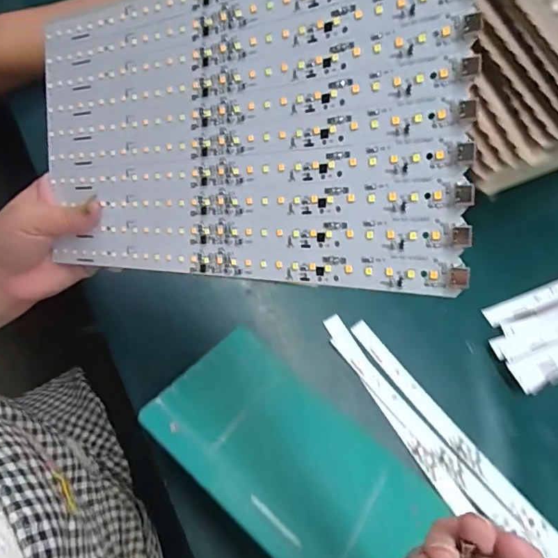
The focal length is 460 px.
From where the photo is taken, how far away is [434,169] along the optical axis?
8.08 inches

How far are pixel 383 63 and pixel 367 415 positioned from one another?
1.076 ft

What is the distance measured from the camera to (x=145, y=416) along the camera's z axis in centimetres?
35.2

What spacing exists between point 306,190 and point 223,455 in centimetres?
22.9

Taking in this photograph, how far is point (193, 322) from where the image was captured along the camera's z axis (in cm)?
45.8

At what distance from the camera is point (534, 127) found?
44.9 cm

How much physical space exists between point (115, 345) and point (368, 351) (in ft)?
0.807

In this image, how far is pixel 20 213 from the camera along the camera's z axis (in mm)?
303

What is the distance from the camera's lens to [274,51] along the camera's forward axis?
0.792 feet

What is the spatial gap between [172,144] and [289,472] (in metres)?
0.272

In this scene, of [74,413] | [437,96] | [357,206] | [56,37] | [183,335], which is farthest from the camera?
[74,413]

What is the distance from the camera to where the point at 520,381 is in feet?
1.496

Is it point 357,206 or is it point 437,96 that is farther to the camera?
point 357,206

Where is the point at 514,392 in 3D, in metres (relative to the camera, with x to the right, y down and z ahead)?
(0.226, 0.109, 0.470)

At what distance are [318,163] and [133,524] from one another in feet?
1.261

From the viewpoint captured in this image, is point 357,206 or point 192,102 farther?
point 192,102

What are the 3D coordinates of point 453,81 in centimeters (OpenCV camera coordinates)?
(7.3, -8.3, 19.8)

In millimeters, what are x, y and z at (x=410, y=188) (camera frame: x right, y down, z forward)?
(58, -41, 211)

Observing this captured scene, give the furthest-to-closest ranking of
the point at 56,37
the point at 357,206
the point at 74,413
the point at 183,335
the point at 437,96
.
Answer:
the point at 74,413 → the point at 183,335 → the point at 56,37 → the point at 357,206 → the point at 437,96

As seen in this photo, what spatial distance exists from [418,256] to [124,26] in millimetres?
235

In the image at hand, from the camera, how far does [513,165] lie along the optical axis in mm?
460

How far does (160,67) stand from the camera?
0.914 feet

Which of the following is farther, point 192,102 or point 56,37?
point 56,37
